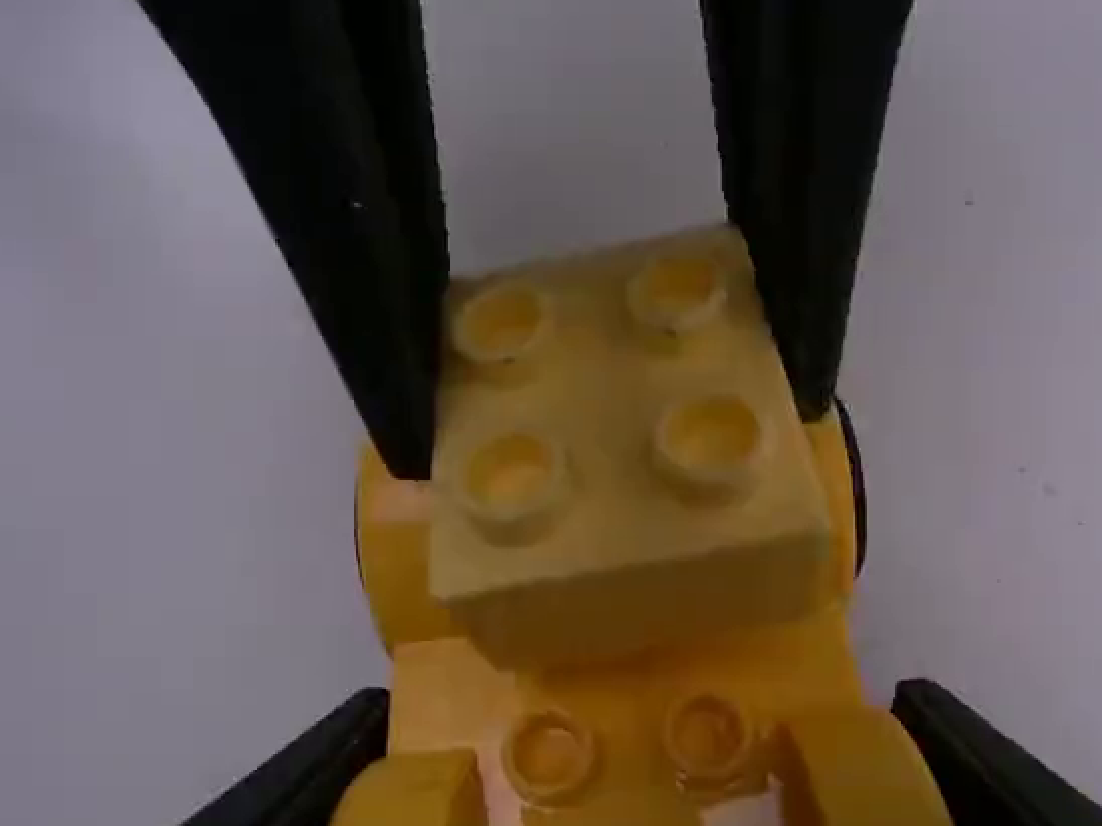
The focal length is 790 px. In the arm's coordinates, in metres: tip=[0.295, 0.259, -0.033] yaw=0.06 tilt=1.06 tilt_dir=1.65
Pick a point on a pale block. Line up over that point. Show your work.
Pale block: pixel (614, 421)
Where the gripper would land: (651, 730)
Offset right in the picture ≈ -0.002 m
Offset up in the picture ≈ 0.018 m
Picture right, in the arm's axes = (cos(yaw), sin(yaw)) = (cos(0.06), sin(0.06)) = (0.998, 0.060)
Picture up, in the arm's axes = (-sin(yaw), cos(yaw)) = (-0.060, 0.998)
Move = offset right × picture right + offset up × picture up = -0.002 × (0.998, 0.060) + 0.018 × (-0.060, 0.998) = (-0.003, 0.018) m
New position = tip + move = (0.295, 0.259) + (-0.003, 0.018) = (0.292, 0.277) m
Length of the move = √((-0.003)² + 0.018²) = 0.018 m
Lined up to begin with (within 0.02 m)? 0.018 < 0.02, so yes
